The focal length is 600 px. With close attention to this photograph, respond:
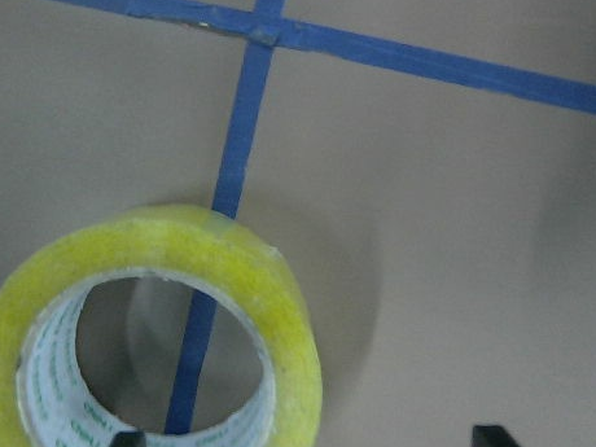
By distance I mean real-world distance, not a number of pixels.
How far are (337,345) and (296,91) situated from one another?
98 mm

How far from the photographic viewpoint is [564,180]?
229 mm

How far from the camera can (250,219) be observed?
227 millimetres

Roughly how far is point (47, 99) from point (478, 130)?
0.160 meters

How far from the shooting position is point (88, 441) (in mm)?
210

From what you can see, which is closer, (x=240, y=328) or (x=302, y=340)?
(x=302, y=340)

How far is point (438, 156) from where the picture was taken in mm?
226

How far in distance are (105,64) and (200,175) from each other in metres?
0.053

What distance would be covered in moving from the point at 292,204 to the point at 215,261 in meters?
0.055

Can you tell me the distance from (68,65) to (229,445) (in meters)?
0.150

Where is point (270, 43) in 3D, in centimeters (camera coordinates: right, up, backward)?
(-1.0, 6.5, -21.8)

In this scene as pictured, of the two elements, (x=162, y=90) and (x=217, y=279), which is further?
(x=162, y=90)

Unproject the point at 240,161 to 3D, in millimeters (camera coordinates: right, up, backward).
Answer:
(-22, 23, -224)

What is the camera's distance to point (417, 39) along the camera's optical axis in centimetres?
22.1

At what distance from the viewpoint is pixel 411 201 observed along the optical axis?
0.228 m

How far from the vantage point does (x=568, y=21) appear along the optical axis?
22.2cm

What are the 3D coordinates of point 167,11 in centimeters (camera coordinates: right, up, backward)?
(-4.7, 7.7, -21.6)

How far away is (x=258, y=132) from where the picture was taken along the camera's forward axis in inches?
8.78

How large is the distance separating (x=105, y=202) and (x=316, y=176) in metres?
0.080

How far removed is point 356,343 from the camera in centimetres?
23.4

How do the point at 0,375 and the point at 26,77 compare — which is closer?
the point at 0,375
